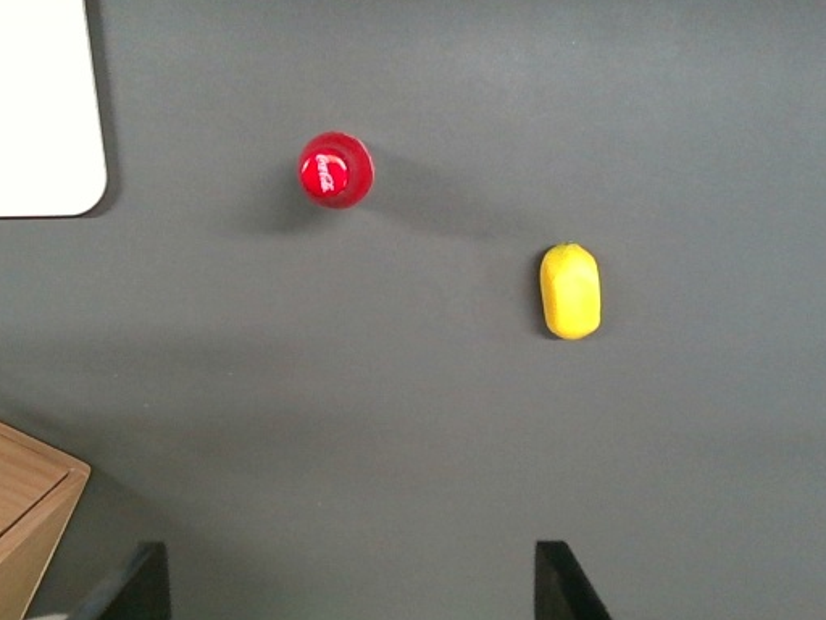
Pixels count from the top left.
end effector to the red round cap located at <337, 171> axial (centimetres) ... 20.7
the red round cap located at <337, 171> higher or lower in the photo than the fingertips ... higher
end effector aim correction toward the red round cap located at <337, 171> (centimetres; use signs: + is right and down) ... [-1.7, -12.1]
